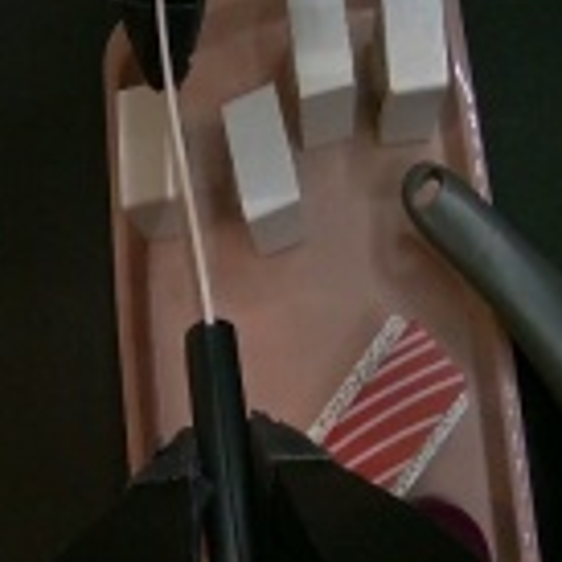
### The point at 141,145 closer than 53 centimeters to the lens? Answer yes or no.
Yes.

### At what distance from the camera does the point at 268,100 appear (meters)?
0.243 meters.

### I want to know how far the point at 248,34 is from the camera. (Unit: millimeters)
289 millimeters.

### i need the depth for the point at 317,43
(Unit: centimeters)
24.9 centimeters.

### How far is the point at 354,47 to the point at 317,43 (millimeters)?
38 millimeters.

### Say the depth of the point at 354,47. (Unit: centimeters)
28.2 centimeters.

